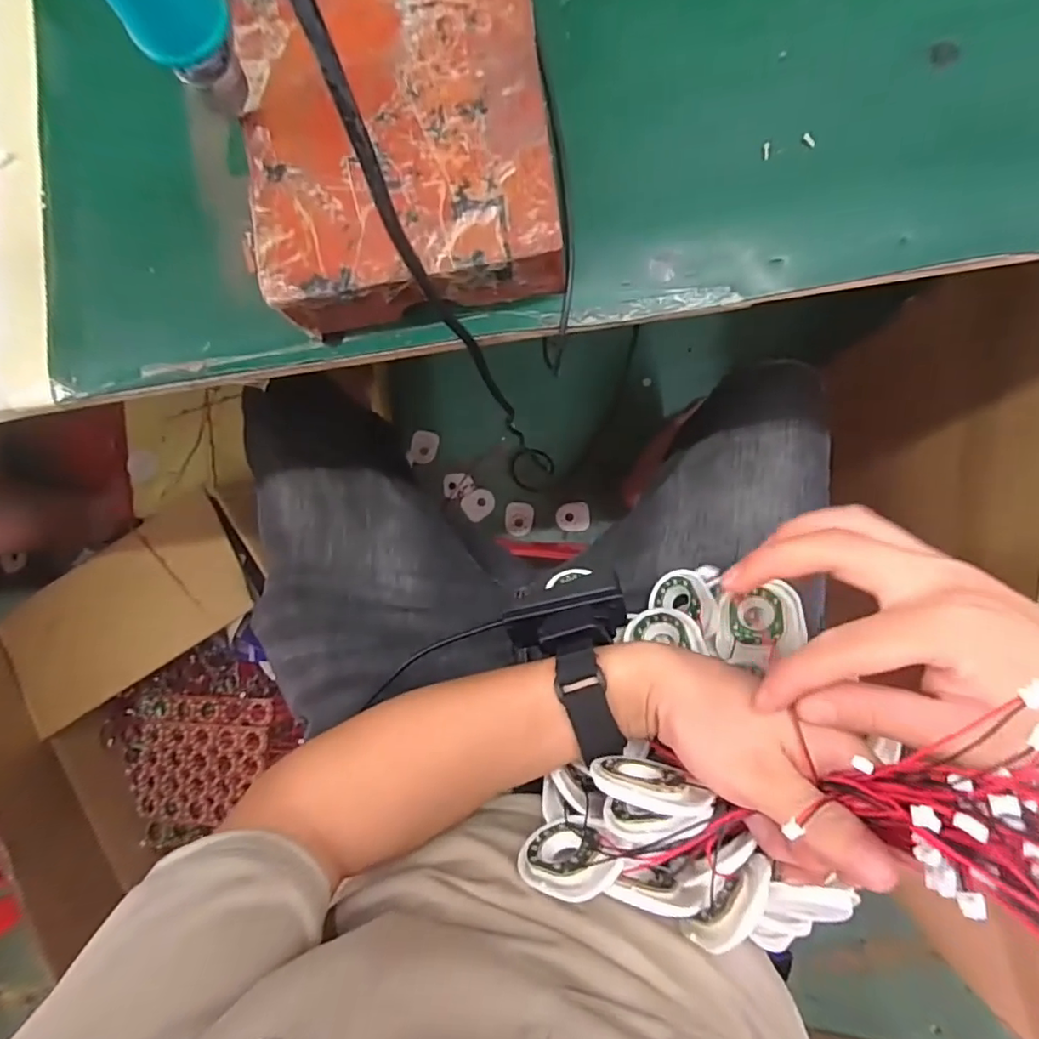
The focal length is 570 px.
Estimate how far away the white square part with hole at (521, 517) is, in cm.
101.2
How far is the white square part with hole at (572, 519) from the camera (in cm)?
101.3
